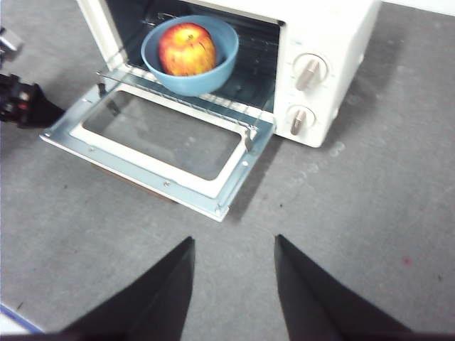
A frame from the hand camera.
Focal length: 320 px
Which side of the image centre has room free of the blue strip, left or right? right
Is it untrue that the blue strip is not right of the apple? no
Judging by the camera image, is 'the gripper is not to the right of the knob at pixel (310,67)' false or true? true
With scissors working up from the picture's bottom, which of the blue strip or the apple do they reach first? the blue strip
If you number the objects in this photo along a horizontal line so that the knob gets a larger number than the apple, do you start counting from the right or left? left
